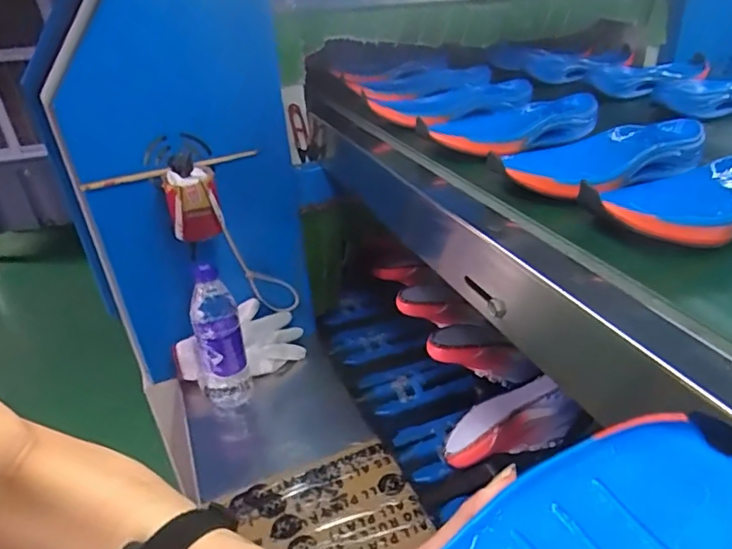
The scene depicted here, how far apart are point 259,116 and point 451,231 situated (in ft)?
1.575

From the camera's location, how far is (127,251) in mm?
812

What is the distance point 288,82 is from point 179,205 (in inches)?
9.69

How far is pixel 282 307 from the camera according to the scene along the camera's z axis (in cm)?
94.1

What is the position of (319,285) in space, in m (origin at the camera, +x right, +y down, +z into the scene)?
(-0.087, 0.022, 1.061)

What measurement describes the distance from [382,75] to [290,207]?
0.274 meters

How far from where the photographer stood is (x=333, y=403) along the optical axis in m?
0.873

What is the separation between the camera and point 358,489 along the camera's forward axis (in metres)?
0.691

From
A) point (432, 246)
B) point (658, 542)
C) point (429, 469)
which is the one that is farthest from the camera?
point (429, 469)

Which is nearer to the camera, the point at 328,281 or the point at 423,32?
the point at 423,32

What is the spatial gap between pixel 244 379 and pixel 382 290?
0.316 m

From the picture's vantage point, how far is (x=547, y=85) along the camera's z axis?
90.6cm

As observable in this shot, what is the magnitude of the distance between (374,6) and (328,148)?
0.227 meters

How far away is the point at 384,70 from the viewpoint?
3.015 ft

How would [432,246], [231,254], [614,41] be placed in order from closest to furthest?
[432,246] → [231,254] → [614,41]

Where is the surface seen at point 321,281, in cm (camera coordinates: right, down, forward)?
(-8.3, 1.4, 105.8)

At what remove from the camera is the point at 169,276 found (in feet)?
2.715

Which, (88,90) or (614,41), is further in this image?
(614,41)

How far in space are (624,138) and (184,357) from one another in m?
0.685

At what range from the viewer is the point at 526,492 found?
255mm

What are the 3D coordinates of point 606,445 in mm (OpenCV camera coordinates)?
(113, 80, 246)

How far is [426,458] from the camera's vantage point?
0.767 m

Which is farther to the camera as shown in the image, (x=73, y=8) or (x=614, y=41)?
(x=614, y=41)
